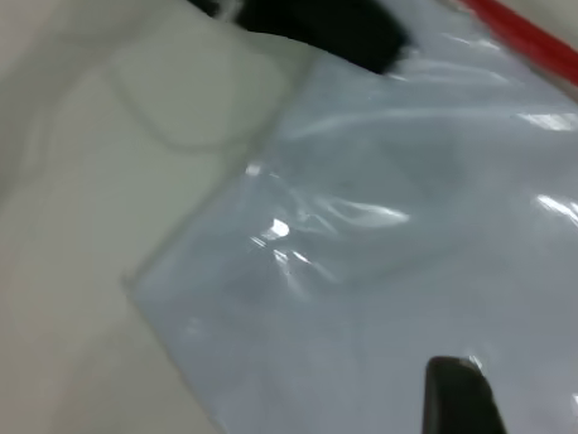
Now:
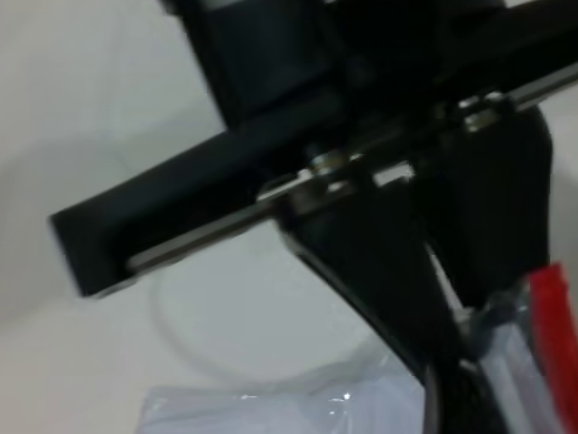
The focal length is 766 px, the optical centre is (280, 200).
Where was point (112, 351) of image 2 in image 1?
[93, 257]
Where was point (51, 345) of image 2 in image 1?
[39, 272]
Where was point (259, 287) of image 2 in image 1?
[189, 174]
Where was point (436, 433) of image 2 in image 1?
on the gripper
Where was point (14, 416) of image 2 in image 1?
[31, 330]
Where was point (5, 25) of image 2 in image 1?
out of view
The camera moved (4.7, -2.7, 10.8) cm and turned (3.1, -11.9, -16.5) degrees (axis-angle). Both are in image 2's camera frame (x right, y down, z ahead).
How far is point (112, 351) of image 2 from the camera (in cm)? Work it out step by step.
Match in image 1: (93, 257)
Lens distortion: small
Without the rotation = (93, 257) rotated by (-3.1, 11.9, 16.5) degrees = (239, 264)
Parallax in x = 239 − 112 = 127 px
Pixels from centre = 239 − 280 = -41 px
Depth = (focal length × move right − pixels from centre × move ahead) ÷ parallax = (766 × 4.7 − (-41) × 10.8) ÷ 127 = (3600.2 − (-442.8)) ÷ 127 = 4043 ÷ 127 = 31.8 cm
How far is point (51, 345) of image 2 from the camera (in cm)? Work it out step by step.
Match in image 1: (39, 272)
Lens distortion: small
Without the rotation = (39, 272) rotated by (-3.1, 11.9, 16.5) degrees = (187, 263)
Parallax in x = 187 − 51 = 136 px
Pixels from centre = 187 − 280 = -93 px
Depth = (focal length × move right − pixels from centre × move ahead) ÷ parallax = (766 × 4.7 − (-93) × 10.8) ÷ 136 = (3600.2 − (-1004.4)) ÷ 136 = 4604.6 ÷ 136 = 33.9 cm
